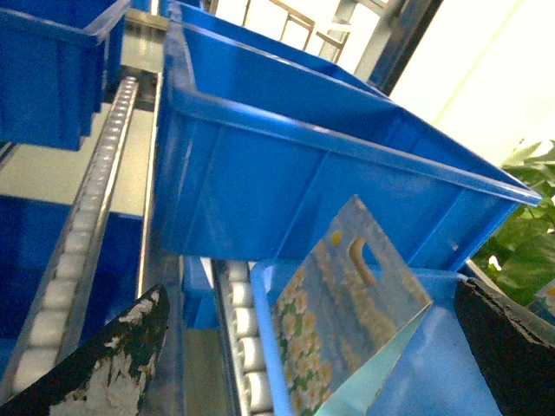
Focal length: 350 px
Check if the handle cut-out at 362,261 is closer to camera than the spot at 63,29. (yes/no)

yes

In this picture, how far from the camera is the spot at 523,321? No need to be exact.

8 centimeters

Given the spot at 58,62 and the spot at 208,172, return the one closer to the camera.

the spot at 208,172

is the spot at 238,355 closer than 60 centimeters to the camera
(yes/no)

yes

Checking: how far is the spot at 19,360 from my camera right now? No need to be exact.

26 centimeters

